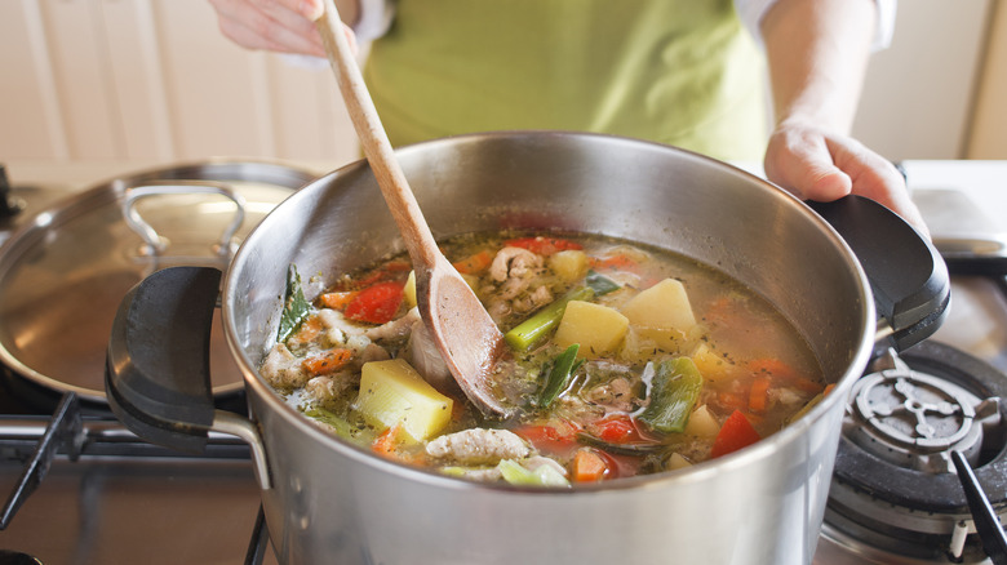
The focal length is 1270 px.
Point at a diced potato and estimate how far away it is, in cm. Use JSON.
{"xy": [402, 400], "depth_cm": 53.8}
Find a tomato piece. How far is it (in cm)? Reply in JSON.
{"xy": [544, 244], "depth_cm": 69.1}
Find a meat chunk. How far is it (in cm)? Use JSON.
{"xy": [479, 446], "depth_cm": 51.6}
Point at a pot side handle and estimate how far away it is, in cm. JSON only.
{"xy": [172, 365], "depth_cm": 46.1}
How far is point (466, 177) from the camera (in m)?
0.670
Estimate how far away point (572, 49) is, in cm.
82.4
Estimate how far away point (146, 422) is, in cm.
45.5
